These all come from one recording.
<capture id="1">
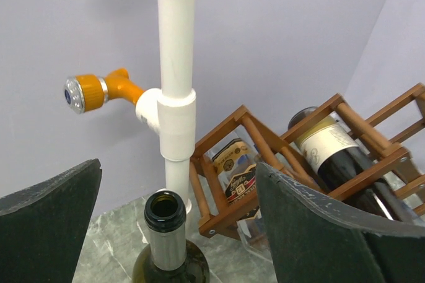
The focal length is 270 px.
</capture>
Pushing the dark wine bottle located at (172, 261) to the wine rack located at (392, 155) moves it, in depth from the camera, farther
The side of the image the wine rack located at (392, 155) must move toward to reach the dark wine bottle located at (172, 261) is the left.
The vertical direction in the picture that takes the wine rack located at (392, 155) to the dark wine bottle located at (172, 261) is down.
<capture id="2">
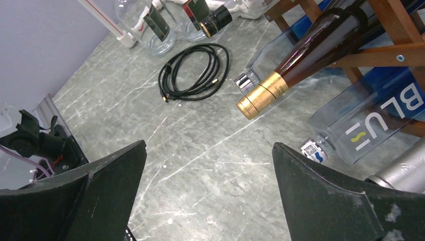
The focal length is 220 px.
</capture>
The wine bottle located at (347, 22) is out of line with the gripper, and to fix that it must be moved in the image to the left.
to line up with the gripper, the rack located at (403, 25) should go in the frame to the left.
